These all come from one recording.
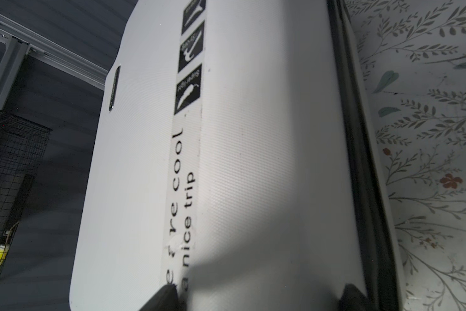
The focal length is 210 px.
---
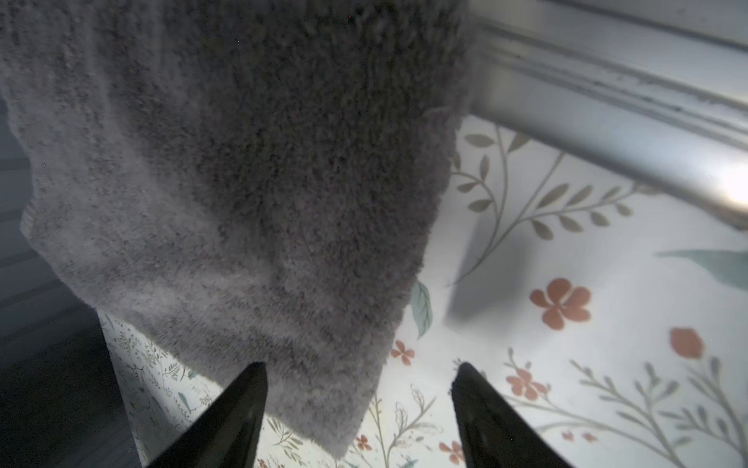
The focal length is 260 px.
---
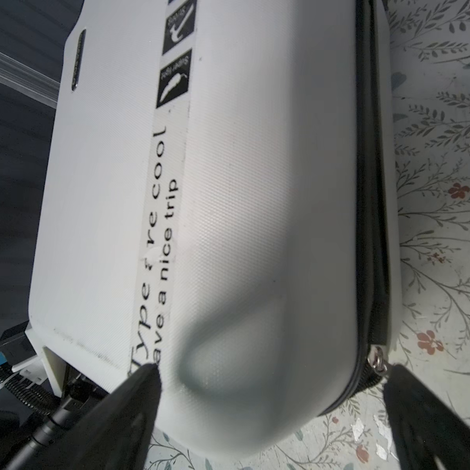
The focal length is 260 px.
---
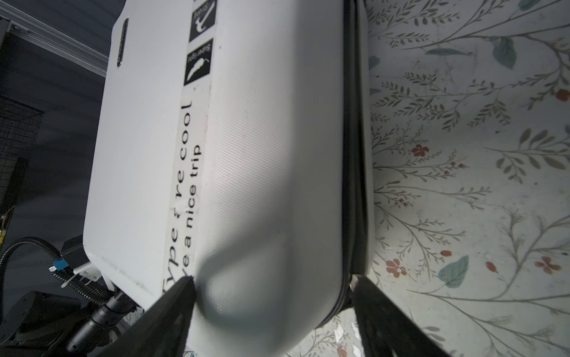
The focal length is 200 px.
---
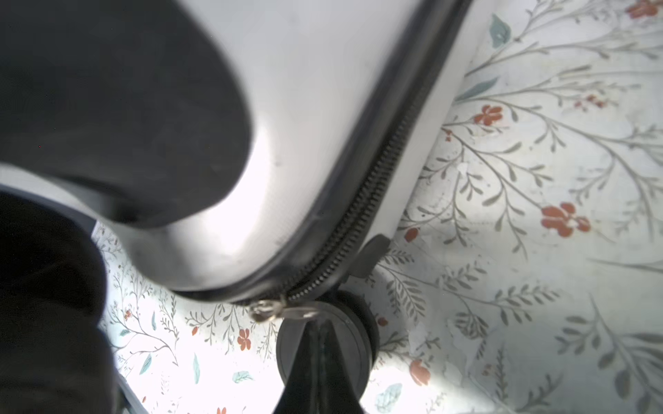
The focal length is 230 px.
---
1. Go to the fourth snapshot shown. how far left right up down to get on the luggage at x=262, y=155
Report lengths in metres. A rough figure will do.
0.00m left, 0.05m up.
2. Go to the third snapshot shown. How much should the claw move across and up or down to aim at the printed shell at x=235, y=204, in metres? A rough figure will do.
0.01m left, 0.05m up.
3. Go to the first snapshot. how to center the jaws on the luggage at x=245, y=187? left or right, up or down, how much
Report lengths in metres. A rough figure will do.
0.00m left, 0.04m up.
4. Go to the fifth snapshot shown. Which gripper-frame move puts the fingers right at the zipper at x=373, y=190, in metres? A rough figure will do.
0.02m right, 0.06m up, 0.01m forward.
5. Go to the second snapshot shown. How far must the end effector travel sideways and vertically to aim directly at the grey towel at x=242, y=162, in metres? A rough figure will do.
0.04m left, 0.06m up.
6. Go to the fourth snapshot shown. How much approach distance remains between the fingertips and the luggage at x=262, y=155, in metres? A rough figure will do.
About 0.02m.
